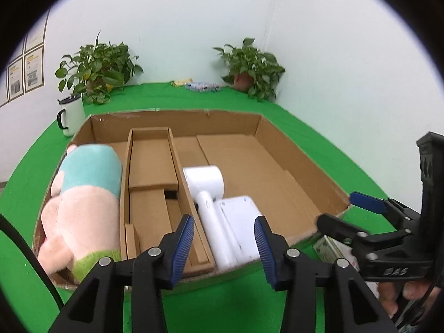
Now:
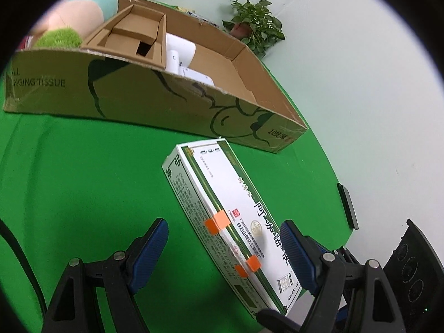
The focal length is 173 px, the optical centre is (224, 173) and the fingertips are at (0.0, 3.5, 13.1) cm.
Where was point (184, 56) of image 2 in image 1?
[214, 190]
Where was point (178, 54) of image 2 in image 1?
[208, 193]
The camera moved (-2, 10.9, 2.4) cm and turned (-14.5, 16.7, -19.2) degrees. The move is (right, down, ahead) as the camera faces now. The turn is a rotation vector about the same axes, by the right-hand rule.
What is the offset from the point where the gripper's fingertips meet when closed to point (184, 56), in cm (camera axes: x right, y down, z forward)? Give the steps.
Same point in image 1: (214, 190)
Lens distortion: too large to triangulate
Estimated depth ≈ 18.7 cm
Right of the camera ≈ -5.4 cm
Down from the camera ≈ -15.6 cm
From the fingertips = (right, down, depth) - fingertips = (-5.4, -15.6, 18.7) - (0.0, 3.5, 13.1) = (-5.4, -19.1, 5.6) cm
Between the fingers? no
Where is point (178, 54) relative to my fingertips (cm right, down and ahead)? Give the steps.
Same point in image 1: (208, 193)
Lens distortion: too large to triangulate
Estimated depth ≈ 17.8 cm
Right of the camera ≈ -6.0 cm
Down from the camera ≈ -15.5 cm
From the fingertips = (right, down, depth) - fingertips = (-6.0, -15.5, 17.8) - (0.0, 3.5, 13.1) = (-6.0, -19.0, 4.7) cm
Between the fingers? no
